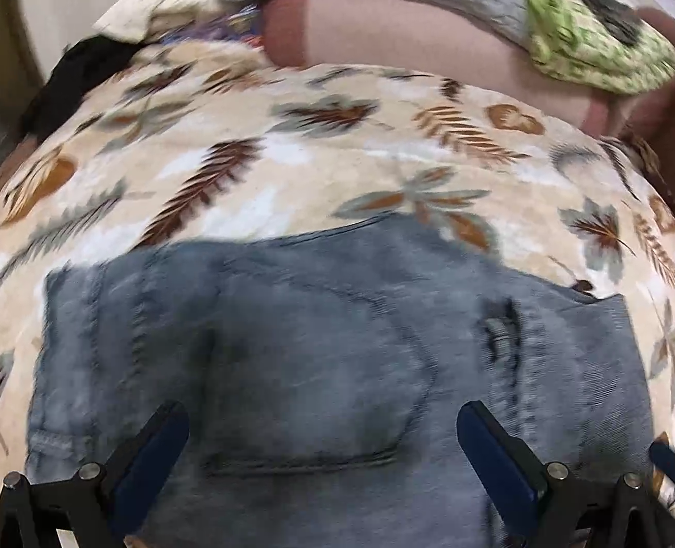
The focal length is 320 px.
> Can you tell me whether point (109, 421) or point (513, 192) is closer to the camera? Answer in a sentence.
Looking at point (109, 421) and point (513, 192), what sits nearer the lens is point (109, 421).
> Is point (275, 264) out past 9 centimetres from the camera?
Yes
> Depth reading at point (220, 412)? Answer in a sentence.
From the lens, point (220, 412) is about 13.5 centimetres away.
